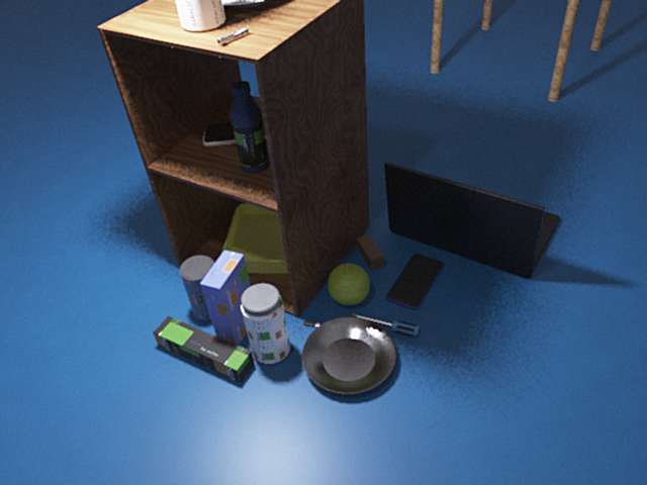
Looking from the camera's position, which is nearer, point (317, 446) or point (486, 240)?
point (317, 446)

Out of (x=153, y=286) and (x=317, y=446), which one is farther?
(x=153, y=286)

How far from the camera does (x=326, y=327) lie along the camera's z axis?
108.4 cm

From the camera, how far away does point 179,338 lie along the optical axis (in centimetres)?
106.0

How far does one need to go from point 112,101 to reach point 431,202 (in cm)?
119.5

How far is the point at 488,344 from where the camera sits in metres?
1.051

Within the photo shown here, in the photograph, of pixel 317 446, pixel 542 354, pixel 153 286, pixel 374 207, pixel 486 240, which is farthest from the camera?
pixel 374 207

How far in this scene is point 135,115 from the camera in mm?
1012

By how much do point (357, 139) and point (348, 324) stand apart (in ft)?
1.167

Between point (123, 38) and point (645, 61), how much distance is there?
1.597m

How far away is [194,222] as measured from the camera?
1.243 metres

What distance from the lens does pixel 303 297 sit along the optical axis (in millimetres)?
1122

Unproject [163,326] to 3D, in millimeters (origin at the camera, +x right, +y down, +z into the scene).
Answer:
(-300, 158, 1085)

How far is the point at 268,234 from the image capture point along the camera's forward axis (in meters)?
1.302

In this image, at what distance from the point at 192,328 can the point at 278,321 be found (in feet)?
0.623

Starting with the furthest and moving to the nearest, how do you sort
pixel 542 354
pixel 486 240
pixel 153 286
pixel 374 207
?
pixel 374 207 > pixel 153 286 > pixel 486 240 > pixel 542 354

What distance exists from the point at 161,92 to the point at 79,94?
1.028 meters

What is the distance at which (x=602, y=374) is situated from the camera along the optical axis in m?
0.987

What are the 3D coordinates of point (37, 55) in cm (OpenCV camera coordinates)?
(-107.5, -70.6, 217.8)

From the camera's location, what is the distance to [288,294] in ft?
3.828

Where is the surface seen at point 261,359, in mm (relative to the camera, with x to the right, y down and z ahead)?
(-112, 210, 1042)

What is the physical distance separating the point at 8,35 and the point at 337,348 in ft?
6.881

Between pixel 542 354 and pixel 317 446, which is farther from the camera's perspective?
pixel 542 354
